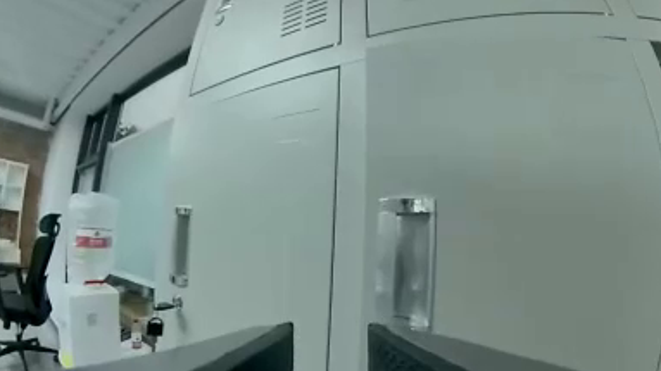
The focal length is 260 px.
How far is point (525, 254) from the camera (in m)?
0.18
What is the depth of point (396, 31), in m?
0.24
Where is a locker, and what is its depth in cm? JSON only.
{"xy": [271, 9], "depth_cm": 33.2}
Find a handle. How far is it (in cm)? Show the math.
Location: (406, 221)
Endpoints: (379, 262), (434, 263)
Apparent span = √((434 - 379)² + (263 - 262)²) = 55 px
Physical span ≈ 4.7 cm
Distance from the camera = focal length × physical span / apparent span = 260 × 4.7 / 55 = 22.2 cm
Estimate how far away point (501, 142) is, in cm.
19.1
